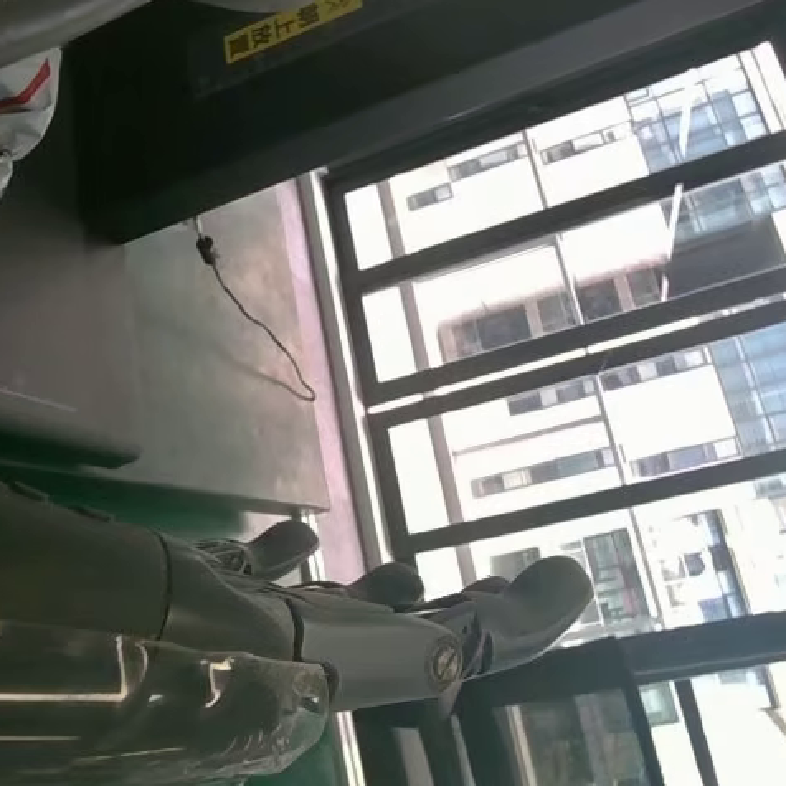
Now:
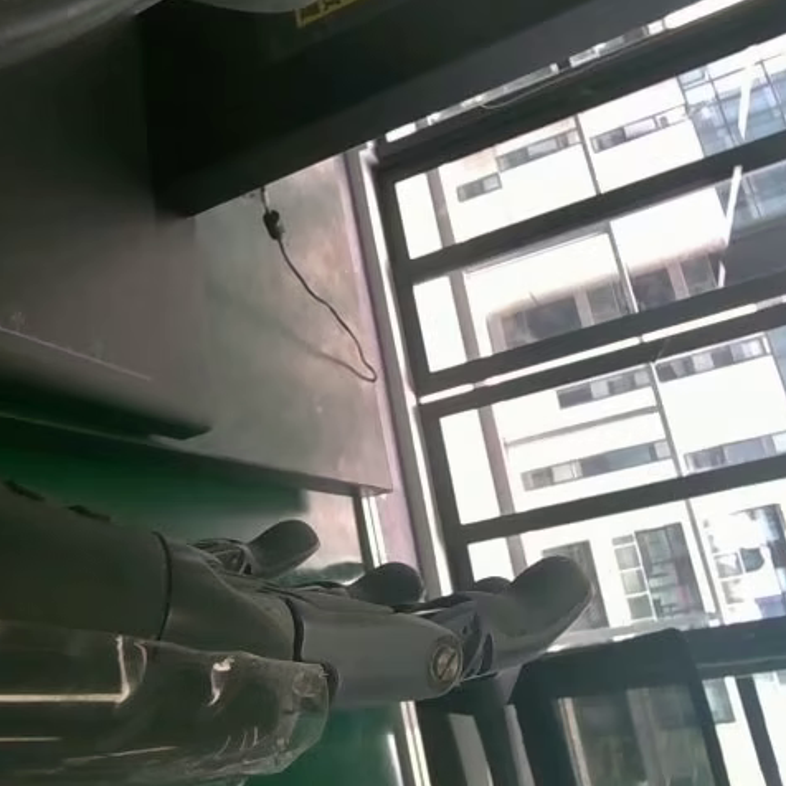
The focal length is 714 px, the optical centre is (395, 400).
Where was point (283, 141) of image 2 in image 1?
[211, 175]
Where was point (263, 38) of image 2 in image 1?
[193, 73]
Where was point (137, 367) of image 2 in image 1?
[62, 399]
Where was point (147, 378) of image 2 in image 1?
[72, 410]
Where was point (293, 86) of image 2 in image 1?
[221, 122]
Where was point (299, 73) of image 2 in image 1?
[228, 109]
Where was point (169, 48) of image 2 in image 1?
[99, 78]
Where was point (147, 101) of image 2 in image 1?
[77, 130]
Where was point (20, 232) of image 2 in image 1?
out of view
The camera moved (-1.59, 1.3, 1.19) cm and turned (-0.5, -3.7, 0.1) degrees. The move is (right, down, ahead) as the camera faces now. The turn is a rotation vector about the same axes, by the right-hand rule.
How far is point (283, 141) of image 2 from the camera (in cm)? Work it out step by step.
In image 1: (211, 175)
Lens distortion: small
Corrected for the turn = (211, 175) rotated by (0.5, 3.7, -0.1) degrees = (259, 172)
Disparity in y = 172 - 141 = 31 px
Pixels from centre = 172 - 400 = -228 px
Depth = (focal length × move down - pixels from centre × move ahead) / disparity = (714 × 1.3 - (-228) × 1.19) / 31 = (928.2 - (-271.32)) / 31 = 1199.52 / 31 = 38.7 cm
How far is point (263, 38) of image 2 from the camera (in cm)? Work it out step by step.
In image 1: (193, 73)
Lens distortion: small
Corrected for the turn = (193, 73) rotated by (0.5, 3.7, -0.1) degrees = (241, 71)
Disparity in y = 71 - 38 = 33 px
Pixels from centre = 71 - 400 = -329 px
Depth = (focal length × move down - pixels from centre × move ahead) / disparity = (714 × 1.3 - (-329) × 1.19) / 33 = (928.2 - (-391.51)) / 33 = 1319.71 / 33 = 40.0 cm
